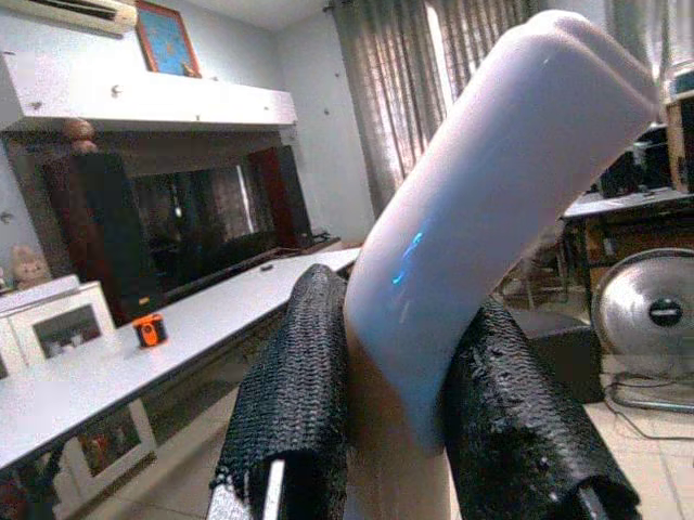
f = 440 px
Prompt: What's the camera's distance to the white handle at column 488, row 217 (cm)? Leave out the unit.
Response: 6.6

Prompt: If I'm looking through this camera, how far away is point column 491, row 193 (cm)? Leave out the unit.
Response: 6.5

Prompt: What distance separates point column 496, row 213 from the camera (cm)? Leave out the unit.
Response: 6.6

Prompt: Say the depth of point column 429, row 254. Answer in cm. Leave out the unit.
Response: 6.7

